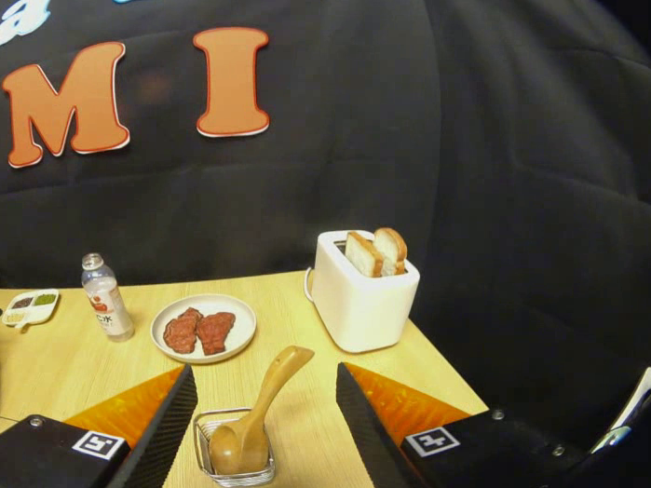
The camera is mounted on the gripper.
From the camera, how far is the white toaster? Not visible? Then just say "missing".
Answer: 42.7 cm
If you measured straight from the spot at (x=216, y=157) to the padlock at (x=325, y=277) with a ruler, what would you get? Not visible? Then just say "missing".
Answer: missing
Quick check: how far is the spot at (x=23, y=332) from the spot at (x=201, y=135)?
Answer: 68.0 cm
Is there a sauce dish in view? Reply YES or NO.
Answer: YES
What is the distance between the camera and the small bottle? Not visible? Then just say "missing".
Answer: 40.2 cm
